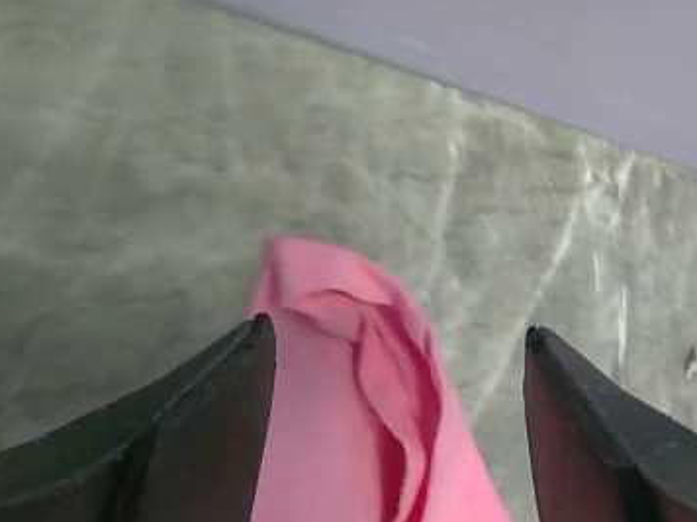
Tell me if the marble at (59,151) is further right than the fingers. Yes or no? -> No
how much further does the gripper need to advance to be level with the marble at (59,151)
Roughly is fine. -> 0.04 m
